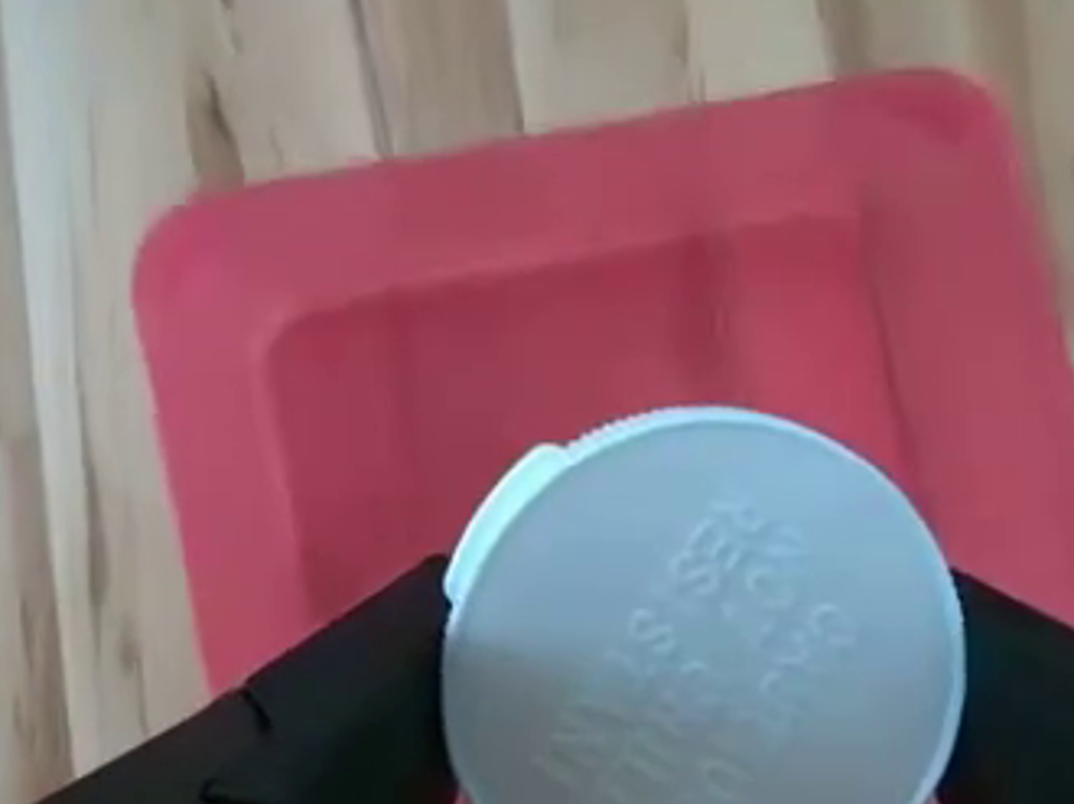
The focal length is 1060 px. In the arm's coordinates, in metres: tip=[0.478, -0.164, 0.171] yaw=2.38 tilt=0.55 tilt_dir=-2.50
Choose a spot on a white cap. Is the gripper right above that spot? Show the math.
White cap: pixel (707, 642)
Where the gripper would land: (707, 619)
Error right in the picture ≈ -0.004 m
Error up in the picture ≈ -0.003 m
Picture right, in the arm's axes = (cos(yaw), sin(yaw)) = (cos(2.38), sin(2.38)) = (-0.724, 0.690)
Picture up, in the arm's axes = (-sin(yaw), cos(yaw)) = (-0.690, -0.724)
Move = error right · picture right + error up · picture up = -0.004 · (-0.724, 0.690) + (-0.003) · (-0.690, -0.724) = (0.005, -0.001) m
New position = tip + move = (0.478, -0.164) + (0.005, -0.001) = (0.483, -0.165) m
Distance to move = √(0.005² + (-0.001)²) = 0.005 m
Lined up (within 0.02 m)? 0.005 < 0.02, so yes
